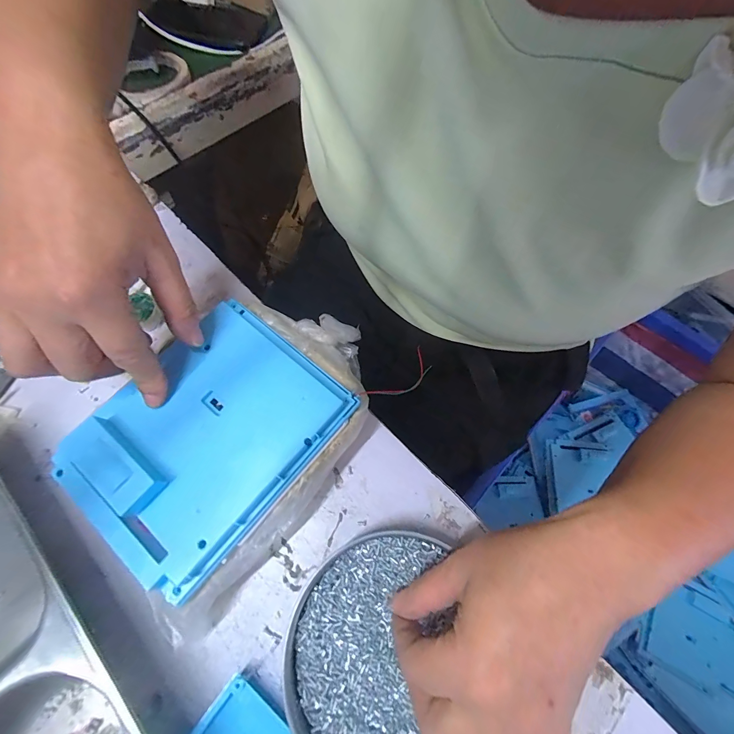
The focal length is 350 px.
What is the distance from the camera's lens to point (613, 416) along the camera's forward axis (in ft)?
2.396

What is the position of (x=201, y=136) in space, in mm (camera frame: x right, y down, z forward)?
(-207, -288, 433)

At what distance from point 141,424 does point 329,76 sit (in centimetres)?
23.0

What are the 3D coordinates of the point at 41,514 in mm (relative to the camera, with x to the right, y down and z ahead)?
(-237, 107, 252)

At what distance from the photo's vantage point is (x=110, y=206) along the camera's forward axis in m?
0.169

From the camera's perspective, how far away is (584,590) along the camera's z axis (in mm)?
166

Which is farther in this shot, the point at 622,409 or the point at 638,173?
the point at 622,409

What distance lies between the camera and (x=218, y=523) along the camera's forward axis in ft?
0.668

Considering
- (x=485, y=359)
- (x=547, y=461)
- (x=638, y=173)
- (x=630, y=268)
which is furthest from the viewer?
(x=547, y=461)

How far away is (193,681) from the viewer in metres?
0.223

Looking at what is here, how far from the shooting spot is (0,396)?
0.285 m

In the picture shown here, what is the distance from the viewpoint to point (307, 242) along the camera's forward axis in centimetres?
71.9

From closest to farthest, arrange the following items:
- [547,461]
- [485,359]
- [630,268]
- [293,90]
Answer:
[630,268], [485,359], [293,90], [547,461]

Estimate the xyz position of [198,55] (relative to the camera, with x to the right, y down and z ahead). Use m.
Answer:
(-0.213, -0.394, 0.438)

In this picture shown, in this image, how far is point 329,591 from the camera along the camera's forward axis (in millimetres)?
231

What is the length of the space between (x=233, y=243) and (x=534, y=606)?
776mm

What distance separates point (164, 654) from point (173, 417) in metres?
0.157

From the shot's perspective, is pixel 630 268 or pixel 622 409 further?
pixel 622 409

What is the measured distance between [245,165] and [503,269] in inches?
27.28

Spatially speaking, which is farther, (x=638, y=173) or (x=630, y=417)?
(x=630, y=417)

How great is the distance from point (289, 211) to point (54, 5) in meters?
0.529

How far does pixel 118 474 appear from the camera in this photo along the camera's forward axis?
0.197 metres

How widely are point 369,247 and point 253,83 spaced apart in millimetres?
353
